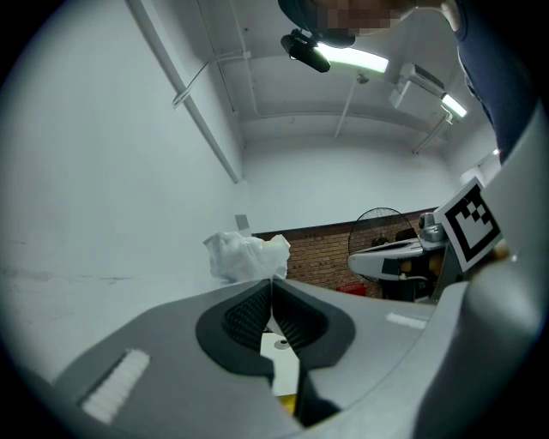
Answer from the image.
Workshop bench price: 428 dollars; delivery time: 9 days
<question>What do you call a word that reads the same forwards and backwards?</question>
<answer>It's called a palindrome.</answer>
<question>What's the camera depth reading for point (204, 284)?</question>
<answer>0.78 m</answer>
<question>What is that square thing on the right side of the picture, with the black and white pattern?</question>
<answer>It's a printed black-and-white square marker, like the ones cameras use for tracking.</answer>
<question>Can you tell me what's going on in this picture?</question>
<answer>A fisheye view looks past a gripper's dark jaws toward a crumpled white item in a white-walled room with a brick section, a fan and ceiling lights.</answer>
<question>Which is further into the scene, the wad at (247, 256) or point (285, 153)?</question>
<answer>point (285, 153)</answer>
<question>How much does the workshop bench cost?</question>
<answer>The workshop bench costs 428 dollars.</answer>
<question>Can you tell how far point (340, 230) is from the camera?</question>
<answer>1.78 m</answer>
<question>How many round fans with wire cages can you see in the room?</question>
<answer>Just one.</answer>
